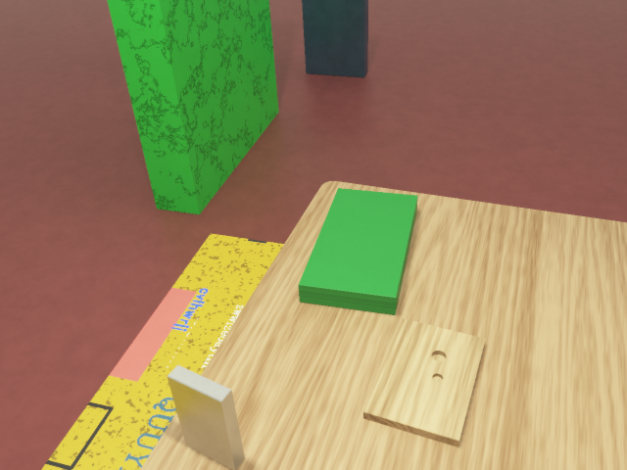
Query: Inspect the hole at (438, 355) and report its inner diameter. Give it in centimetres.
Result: 1.4
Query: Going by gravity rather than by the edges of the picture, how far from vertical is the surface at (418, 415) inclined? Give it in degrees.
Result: 90
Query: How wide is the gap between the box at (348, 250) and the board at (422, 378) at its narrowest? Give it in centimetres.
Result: 1.4
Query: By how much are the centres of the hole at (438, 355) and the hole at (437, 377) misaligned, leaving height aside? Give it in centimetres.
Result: 2.7
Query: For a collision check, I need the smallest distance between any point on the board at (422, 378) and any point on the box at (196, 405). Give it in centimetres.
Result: 10.7
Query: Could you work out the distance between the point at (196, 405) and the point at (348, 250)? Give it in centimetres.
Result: 27.7
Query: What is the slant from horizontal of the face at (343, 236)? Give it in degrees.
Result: 0
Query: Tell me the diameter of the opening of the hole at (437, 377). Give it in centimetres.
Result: 1.0
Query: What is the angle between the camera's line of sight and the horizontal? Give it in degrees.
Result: 36
